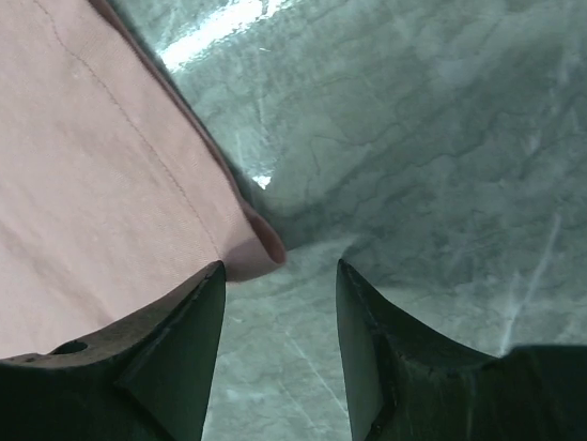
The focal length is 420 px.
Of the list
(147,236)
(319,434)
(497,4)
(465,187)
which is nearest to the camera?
(497,4)

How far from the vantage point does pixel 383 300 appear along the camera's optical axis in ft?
0.349

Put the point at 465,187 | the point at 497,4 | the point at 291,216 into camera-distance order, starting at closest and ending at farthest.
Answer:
1. the point at 497,4
2. the point at 465,187
3. the point at 291,216

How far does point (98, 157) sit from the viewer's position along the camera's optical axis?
0.158 metres

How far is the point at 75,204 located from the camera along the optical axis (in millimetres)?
177

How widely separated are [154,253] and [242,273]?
41 millimetres

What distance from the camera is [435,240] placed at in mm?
132

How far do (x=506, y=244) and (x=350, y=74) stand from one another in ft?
0.224

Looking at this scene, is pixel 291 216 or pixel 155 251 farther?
pixel 155 251

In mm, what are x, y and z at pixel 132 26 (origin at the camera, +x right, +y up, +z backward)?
(-49, 59, -127)

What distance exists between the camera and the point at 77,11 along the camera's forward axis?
0.129 m

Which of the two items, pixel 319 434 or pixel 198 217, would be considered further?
pixel 319 434

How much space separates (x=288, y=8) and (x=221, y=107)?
0.036 meters

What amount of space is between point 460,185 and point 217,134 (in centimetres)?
7.7

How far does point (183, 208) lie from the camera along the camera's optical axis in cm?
15.8

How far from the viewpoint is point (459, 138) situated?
0.113 meters

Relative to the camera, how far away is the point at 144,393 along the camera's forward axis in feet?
0.238

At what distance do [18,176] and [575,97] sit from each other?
7.95 inches

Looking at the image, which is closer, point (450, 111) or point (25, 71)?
point (450, 111)

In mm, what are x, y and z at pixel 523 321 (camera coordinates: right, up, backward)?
(76, -33, -137)

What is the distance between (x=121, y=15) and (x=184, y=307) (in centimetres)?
9.0

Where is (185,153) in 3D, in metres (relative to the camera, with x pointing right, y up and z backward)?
(-0.037, 0.023, -0.144)

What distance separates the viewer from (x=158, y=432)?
8.0 cm
